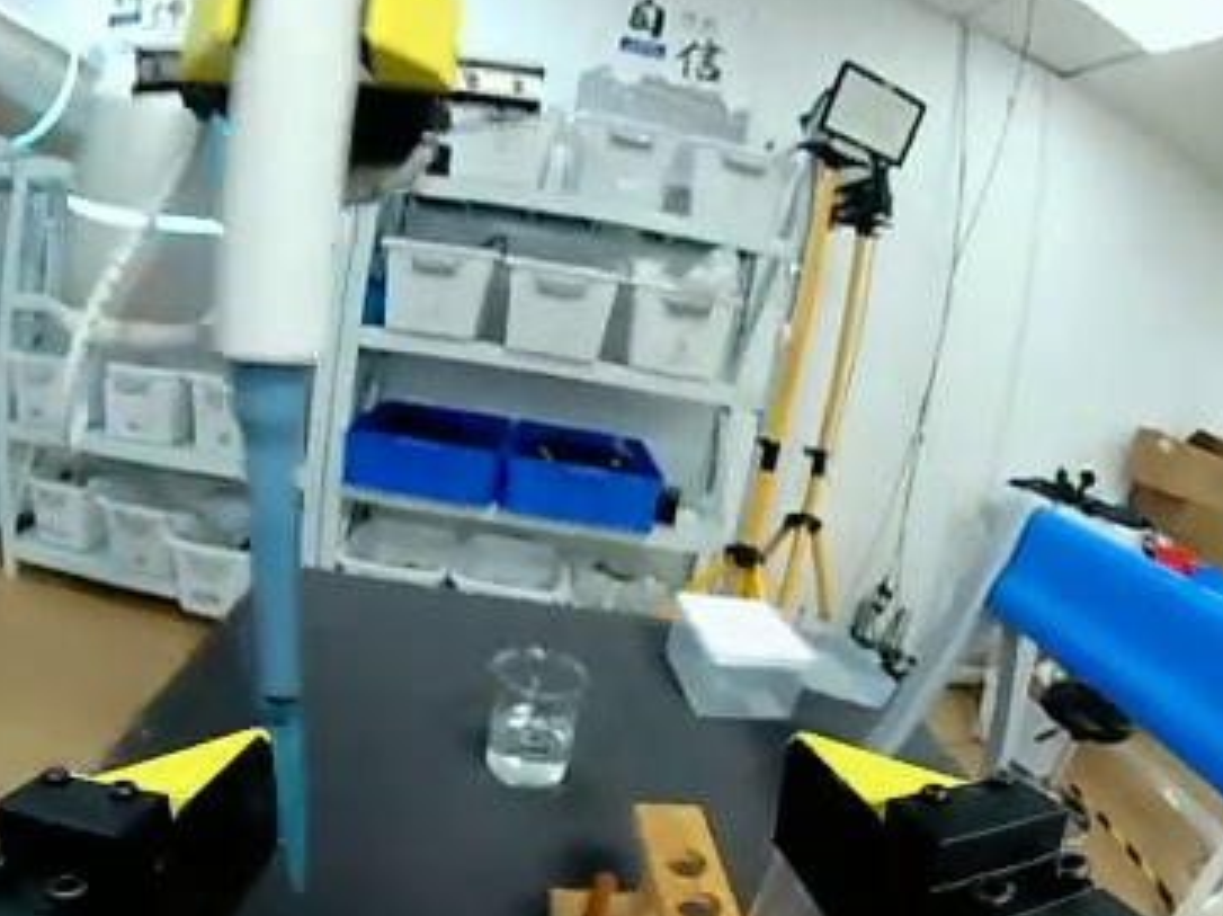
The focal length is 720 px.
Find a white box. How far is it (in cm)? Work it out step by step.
Position in the image: (434, 278)
Edge pixels: (388, 283), (485, 295)
Span in the image = √((485 − 388)² + (295 − 283)²) = 98 px
Actual span ≈ 25.0 cm
Distance = focal length × actual span ÷ span in the image = 720 × 25.0 ÷ 98 = 183.7 cm
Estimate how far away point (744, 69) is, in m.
2.10
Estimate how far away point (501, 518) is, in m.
1.89
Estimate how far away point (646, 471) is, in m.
2.07
